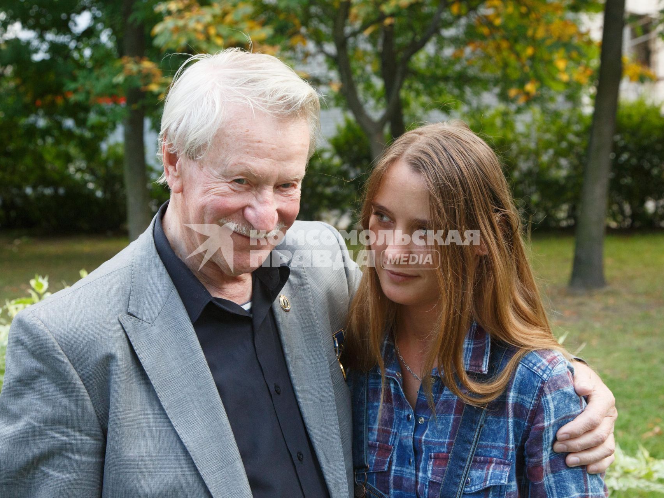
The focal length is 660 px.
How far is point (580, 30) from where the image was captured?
9.66 meters

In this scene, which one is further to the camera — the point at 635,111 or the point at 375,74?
the point at 635,111

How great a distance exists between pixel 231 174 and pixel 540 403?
105 cm

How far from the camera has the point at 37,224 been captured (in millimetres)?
16606

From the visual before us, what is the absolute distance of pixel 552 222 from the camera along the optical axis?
48.1 feet

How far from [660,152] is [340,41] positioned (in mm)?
8435

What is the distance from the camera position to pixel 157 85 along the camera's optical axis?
7409 millimetres

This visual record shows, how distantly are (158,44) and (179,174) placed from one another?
5746 millimetres

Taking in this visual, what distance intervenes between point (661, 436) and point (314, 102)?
4.26 m

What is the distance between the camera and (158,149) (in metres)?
2.06

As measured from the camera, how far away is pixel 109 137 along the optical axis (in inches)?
578

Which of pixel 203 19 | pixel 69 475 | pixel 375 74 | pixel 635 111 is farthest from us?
pixel 635 111

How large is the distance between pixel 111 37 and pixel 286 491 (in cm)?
970

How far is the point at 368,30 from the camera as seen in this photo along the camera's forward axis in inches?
406

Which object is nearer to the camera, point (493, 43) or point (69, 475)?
point (69, 475)

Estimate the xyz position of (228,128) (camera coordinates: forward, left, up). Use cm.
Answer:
(179, 28, 32)

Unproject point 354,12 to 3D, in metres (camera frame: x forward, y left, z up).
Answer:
(7.98, -0.27, 2.84)

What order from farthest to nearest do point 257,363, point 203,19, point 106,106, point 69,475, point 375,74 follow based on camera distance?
point 375,74 → point 106,106 → point 203,19 → point 257,363 → point 69,475

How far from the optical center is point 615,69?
8822 mm

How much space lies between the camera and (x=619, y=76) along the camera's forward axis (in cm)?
887

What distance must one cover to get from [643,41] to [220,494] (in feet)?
82.3

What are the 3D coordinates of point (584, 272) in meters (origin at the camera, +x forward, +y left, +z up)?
(9.17, -3.48, -0.33)
